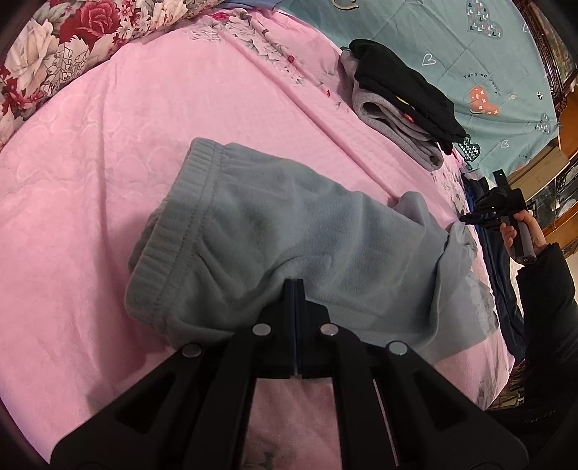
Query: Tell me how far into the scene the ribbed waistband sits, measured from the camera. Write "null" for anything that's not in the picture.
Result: Roughly 8.1 cm from the viewpoint.
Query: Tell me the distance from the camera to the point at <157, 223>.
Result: It's 7.8 cm away.
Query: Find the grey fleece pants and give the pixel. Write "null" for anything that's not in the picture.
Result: <289, 231>
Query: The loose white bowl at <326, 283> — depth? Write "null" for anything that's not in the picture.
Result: null
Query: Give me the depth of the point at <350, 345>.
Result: Roughly 6.6 cm.
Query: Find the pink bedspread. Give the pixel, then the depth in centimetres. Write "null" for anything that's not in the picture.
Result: <108, 152>, 11.1 cm
